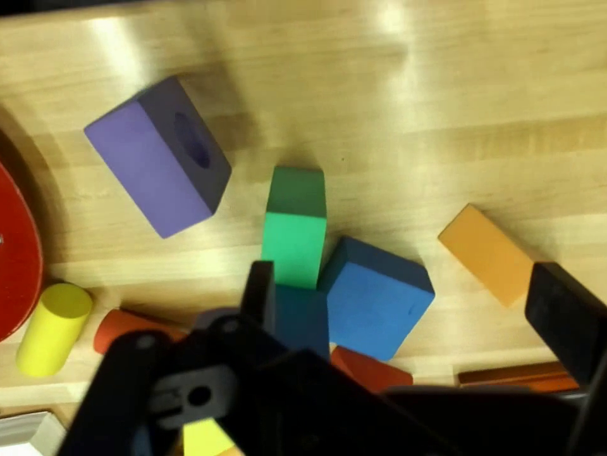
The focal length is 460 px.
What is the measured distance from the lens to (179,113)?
290 mm

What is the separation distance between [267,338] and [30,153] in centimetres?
30.4

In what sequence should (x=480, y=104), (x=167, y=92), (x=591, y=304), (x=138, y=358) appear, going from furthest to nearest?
(x=480, y=104) → (x=167, y=92) → (x=591, y=304) → (x=138, y=358)

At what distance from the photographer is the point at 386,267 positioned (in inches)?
13.61

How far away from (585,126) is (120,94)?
31.9 centimetres

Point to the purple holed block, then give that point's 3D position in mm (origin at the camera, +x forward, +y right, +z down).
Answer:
[159, 158], at (256, -79, -38)

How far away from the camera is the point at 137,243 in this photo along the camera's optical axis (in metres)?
0.370

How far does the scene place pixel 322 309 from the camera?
0.281 metres

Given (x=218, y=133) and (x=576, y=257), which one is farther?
(x=576, y=257)

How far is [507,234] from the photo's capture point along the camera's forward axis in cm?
33.7

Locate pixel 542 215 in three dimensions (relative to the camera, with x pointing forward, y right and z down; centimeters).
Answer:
(35.1, 18.3, -0.9)

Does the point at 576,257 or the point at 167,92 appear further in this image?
the point at 576,257

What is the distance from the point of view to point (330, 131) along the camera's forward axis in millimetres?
324

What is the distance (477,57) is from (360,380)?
26.5 cm

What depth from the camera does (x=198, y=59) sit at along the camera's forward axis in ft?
0.995

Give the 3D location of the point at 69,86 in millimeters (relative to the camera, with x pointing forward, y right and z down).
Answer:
(313, -155, -94)

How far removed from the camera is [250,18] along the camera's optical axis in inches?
11.44

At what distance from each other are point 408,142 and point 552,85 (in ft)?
0.331
